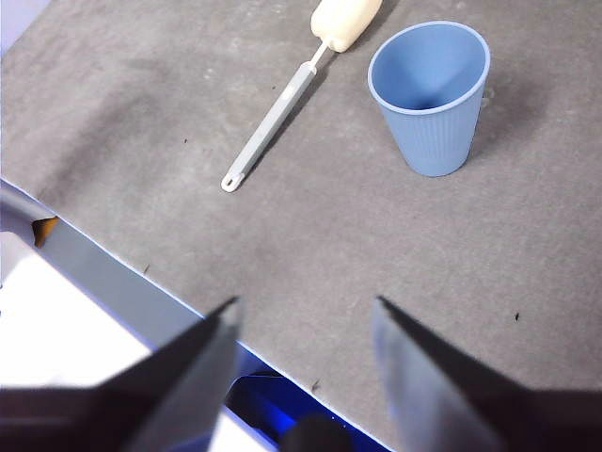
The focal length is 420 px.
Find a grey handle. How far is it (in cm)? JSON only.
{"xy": [304, 75], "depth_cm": 45.6}
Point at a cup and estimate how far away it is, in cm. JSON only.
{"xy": [427, 74], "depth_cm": 34.9}
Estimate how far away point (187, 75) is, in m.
0.55
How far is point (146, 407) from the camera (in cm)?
6.9
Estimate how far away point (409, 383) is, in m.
0.10
